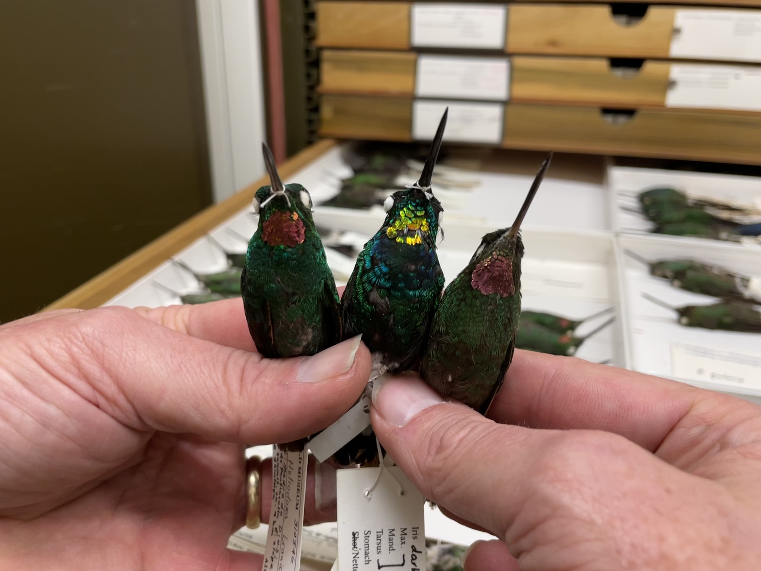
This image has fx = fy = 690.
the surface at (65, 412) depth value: 228 millimetres.
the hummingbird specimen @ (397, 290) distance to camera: 220 millimetres.
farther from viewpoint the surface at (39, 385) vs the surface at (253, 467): The surface at (253, 467).
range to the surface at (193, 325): 286 millimetres.
